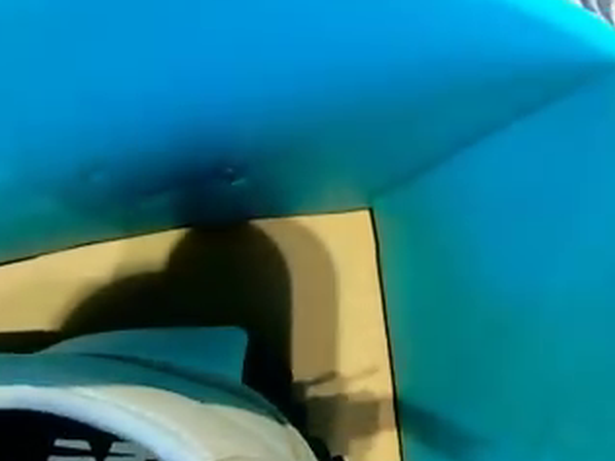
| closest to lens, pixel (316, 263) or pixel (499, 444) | pixel (499, 444) |
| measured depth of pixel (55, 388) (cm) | 7 |
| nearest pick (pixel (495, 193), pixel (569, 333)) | pixel (569, 333) |
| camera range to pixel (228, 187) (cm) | 12 |
